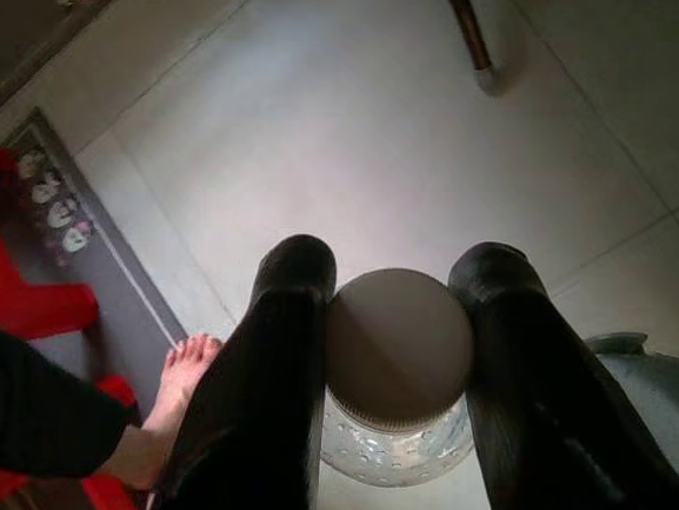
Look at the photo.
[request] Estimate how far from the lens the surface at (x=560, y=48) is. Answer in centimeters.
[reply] It's about 58.0 centimeters away.
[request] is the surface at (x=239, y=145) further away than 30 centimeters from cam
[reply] Yep.
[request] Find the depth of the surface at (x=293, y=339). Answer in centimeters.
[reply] Depth: 6.7 centimeters.
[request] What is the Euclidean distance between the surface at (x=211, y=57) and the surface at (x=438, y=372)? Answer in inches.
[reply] Estimated: 29.7 inches.
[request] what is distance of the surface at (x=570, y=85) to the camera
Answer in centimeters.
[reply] Maybe 58.1 centimeters.
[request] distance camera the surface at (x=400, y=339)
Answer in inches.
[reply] I'd estimate 3.2 inches.
